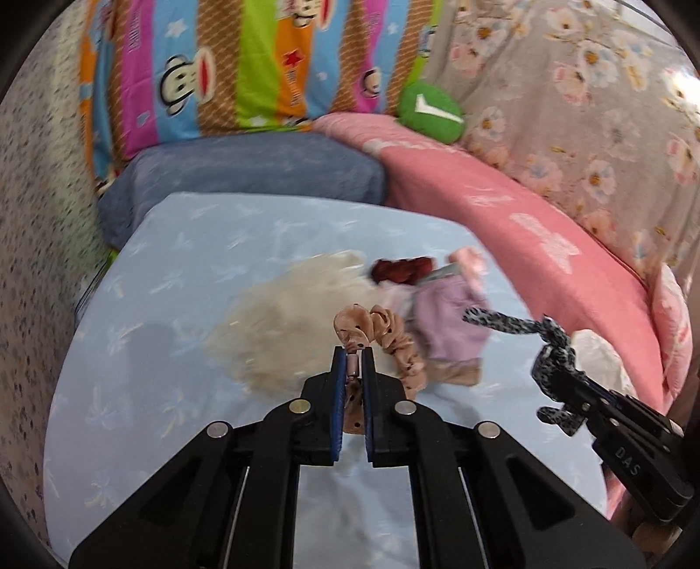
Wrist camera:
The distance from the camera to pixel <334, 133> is 894 millimetres.
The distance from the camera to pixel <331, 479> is 176 millimetres.
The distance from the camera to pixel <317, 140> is 852 millimetres.
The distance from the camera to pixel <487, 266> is 475 millimetres.
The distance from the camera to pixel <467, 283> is 291 millimetres.
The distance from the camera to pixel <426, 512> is 39 millimetres.
